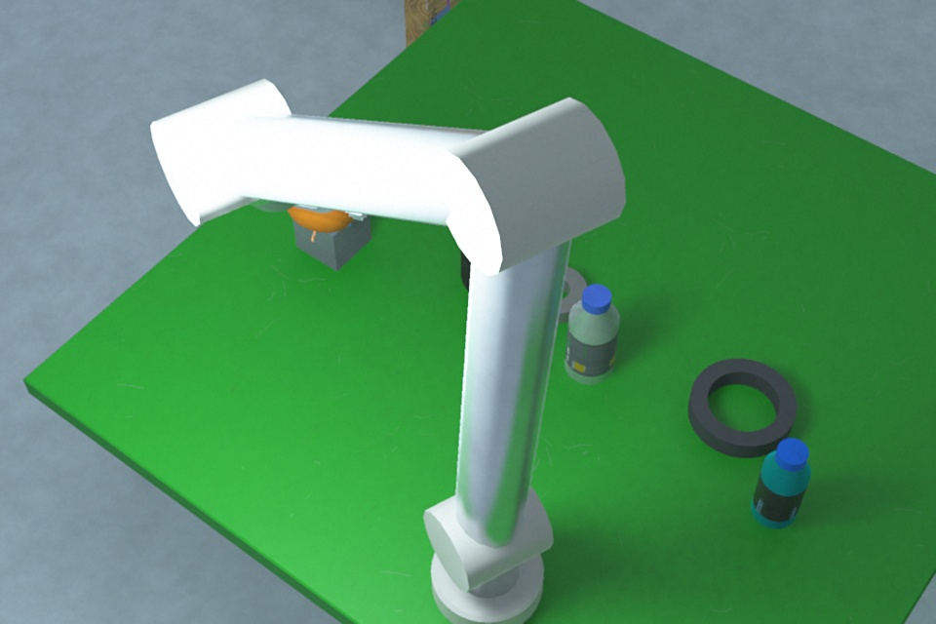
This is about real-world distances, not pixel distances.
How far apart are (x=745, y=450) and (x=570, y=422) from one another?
0.606ft

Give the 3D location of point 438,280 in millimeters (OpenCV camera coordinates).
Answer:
(-34, -36, 1636)

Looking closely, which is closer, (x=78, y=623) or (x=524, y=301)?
(x=524, y=301)

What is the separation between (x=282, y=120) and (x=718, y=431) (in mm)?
666

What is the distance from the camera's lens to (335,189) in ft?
3.157

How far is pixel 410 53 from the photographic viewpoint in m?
1.869

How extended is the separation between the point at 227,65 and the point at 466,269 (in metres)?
1.770

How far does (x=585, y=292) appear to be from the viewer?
4.817ft

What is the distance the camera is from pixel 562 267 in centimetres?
93.2

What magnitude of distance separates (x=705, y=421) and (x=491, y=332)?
1.857ft

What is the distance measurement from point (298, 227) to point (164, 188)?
1427 mm

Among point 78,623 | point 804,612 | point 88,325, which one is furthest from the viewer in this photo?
point 78,623

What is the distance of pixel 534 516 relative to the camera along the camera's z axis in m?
1.284

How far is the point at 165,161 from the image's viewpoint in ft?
3.522

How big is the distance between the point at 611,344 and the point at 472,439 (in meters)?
0.413

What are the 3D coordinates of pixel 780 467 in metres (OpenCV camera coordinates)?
(0.301, 0.150, 1.371)

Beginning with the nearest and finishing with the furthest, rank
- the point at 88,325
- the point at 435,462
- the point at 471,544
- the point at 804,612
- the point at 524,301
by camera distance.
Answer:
1. the point at 524,301
2. the point at 471,544
3. the point at 804,612
4. the point at 435,462
5. the point at 88,325

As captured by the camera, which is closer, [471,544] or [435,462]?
[471,544]

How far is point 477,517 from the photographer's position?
1.225m

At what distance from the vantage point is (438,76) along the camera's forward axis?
6.042 ft

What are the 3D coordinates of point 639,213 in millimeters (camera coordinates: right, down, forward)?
(204, -118, 1697)

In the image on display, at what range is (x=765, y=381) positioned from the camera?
1522mm

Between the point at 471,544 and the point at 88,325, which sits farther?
the point at 88,325
